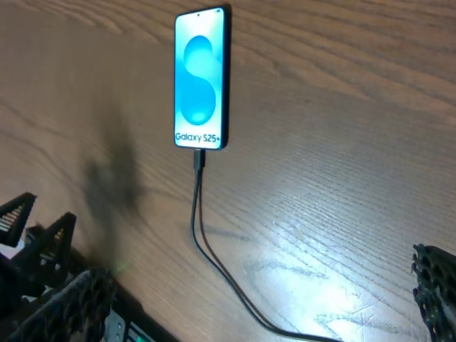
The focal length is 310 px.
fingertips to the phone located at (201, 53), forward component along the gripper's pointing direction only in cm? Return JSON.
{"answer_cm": 30.1}
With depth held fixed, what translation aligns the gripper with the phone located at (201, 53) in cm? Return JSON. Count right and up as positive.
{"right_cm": -5.8, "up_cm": 4.6}
